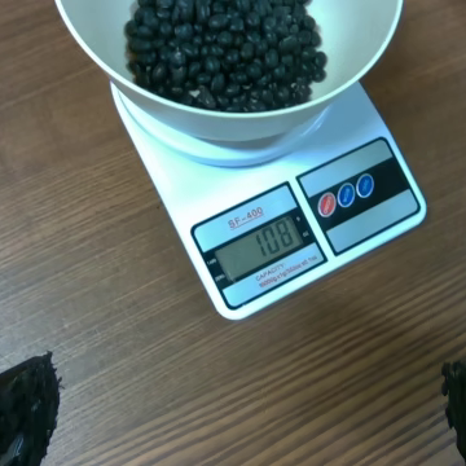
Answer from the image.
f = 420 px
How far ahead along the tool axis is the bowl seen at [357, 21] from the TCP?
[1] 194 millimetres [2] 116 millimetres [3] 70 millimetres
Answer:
1
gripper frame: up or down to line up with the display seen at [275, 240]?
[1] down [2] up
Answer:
1
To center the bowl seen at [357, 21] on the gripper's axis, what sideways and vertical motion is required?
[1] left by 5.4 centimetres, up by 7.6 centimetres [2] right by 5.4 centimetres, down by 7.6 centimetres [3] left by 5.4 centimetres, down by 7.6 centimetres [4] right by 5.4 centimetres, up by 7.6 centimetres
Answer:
4
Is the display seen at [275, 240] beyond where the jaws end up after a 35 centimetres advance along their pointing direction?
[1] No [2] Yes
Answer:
1
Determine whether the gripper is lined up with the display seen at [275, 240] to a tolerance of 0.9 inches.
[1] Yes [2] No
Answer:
2
